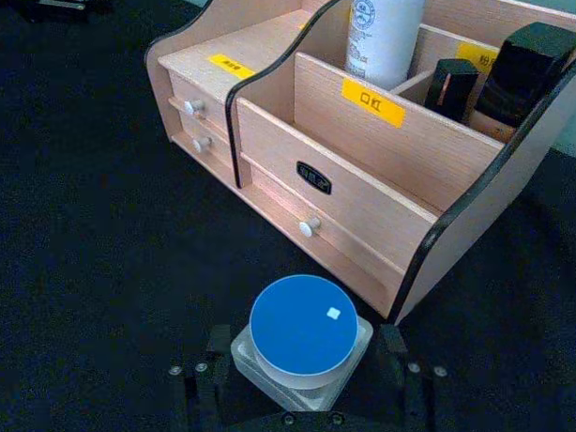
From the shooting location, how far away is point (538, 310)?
0.242 metres

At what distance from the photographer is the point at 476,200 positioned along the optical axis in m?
0.181

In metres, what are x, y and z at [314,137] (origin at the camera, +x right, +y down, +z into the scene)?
(0.022, -0.063, 0.300)

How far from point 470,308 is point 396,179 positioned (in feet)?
0.325

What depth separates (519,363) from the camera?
219 mm

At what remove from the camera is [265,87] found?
0.271 meters

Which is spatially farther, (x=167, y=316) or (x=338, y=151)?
(x=338, y=151)

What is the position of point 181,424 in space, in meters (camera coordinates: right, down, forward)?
(-0.033, 0.065, 0.114)

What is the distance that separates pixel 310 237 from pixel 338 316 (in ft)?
0.416

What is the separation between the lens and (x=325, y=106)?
0.276 m

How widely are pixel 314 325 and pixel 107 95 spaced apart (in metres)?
0.407

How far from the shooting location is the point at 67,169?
0.343 meters

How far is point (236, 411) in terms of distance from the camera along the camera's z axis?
20.5 cm

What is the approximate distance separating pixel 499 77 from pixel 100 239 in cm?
29.0

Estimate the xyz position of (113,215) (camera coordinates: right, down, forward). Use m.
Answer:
(-0.144, 0.000, 0.304)

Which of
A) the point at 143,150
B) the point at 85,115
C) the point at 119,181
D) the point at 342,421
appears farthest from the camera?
the point at 85,115

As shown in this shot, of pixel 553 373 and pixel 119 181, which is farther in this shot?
pixel 119 181

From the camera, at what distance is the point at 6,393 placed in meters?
0.211

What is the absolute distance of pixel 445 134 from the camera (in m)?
0.212

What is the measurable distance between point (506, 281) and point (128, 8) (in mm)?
691

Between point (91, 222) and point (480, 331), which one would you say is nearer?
point (480, 331)

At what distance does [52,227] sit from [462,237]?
0.304 metres

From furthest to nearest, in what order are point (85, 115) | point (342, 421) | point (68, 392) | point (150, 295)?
point (85, 115)
point (150, 295)
point (68, 392)
point (342, 421)
